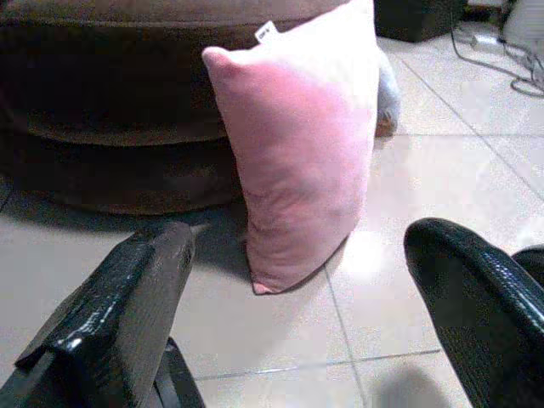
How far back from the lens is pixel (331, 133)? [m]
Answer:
Its depth is about 0.416 m.
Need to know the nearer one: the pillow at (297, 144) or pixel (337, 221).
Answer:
The pillow at (297, 144), I think.
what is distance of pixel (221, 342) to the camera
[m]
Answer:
Estimated at 0.504 m.
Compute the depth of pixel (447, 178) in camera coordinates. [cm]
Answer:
Pixel (447, 178) sits about 82.9 cm away.
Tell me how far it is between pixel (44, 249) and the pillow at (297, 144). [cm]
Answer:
47.5 cm or so.
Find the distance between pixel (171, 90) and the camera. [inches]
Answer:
Maybe 17.0 in.
